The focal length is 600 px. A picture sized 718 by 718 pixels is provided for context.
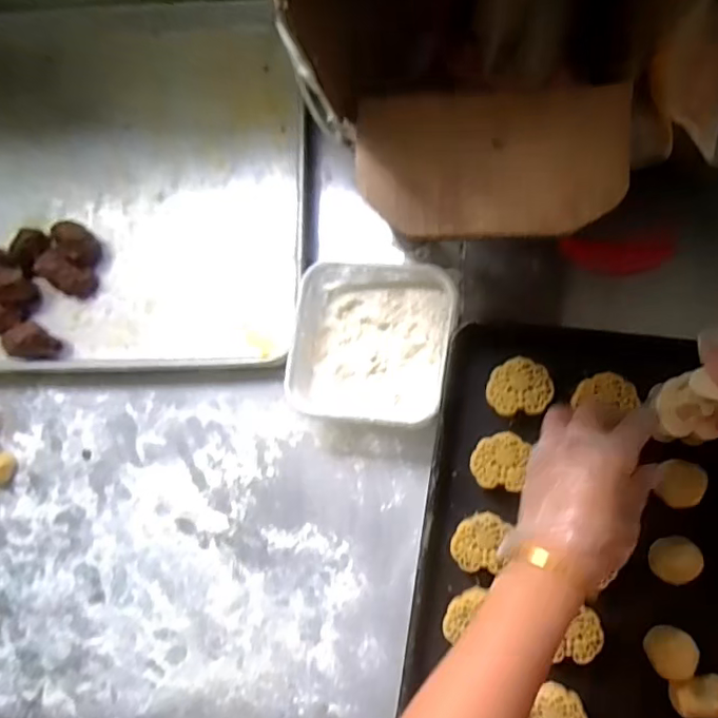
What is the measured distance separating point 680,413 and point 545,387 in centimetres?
12.0

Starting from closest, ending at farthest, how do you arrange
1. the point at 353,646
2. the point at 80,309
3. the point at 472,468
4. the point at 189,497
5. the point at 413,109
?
the point at 413,109
the point at 472,468
the point at 353,646
the point at 189,497
the point at 80,309

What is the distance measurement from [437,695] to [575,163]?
0.310 metres

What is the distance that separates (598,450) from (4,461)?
620 millimetres

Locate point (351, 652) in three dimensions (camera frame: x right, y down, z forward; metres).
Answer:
(-0.008, 0.301, 0.597)

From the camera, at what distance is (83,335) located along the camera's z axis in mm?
743

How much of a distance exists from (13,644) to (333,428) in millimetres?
411

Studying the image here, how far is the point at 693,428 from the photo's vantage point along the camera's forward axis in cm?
46.8

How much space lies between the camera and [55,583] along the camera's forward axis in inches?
27.39

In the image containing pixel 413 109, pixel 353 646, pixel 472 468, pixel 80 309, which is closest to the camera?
pixel 413 109

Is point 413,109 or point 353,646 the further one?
point 353,646

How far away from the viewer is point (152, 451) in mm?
704

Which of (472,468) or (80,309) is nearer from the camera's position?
(472,468)

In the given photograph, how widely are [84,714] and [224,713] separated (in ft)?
0.495

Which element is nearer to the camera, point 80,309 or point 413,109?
point 413,109

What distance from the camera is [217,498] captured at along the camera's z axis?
0.671 metres

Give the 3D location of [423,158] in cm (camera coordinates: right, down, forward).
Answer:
(3.7, -10.5, 33.8)

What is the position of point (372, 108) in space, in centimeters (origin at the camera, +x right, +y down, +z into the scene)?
(1.1, -13.1, 34.7)

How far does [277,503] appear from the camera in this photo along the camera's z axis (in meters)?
0.659

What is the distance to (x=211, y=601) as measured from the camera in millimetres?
648

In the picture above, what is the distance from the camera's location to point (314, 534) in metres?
0.636

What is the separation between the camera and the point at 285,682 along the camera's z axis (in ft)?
1.993

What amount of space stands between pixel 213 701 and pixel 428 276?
48.8 centimetres
